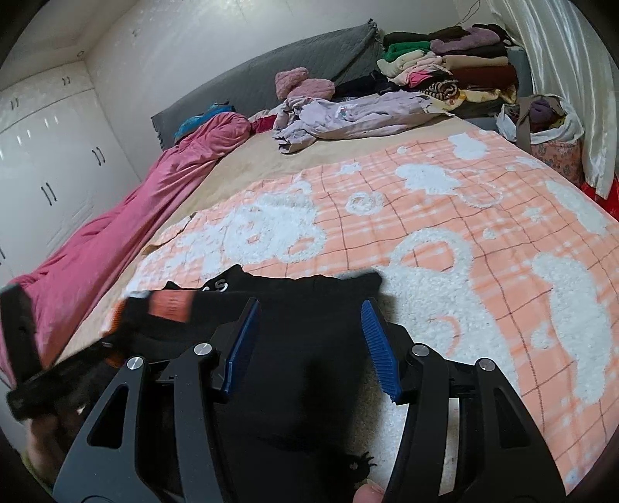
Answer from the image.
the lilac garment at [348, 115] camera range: 774 mm
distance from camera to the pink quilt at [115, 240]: 599 mm
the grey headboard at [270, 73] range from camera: 1516 mm
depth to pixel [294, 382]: 175 mm
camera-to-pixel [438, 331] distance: 174 mm
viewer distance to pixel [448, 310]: 183 mm
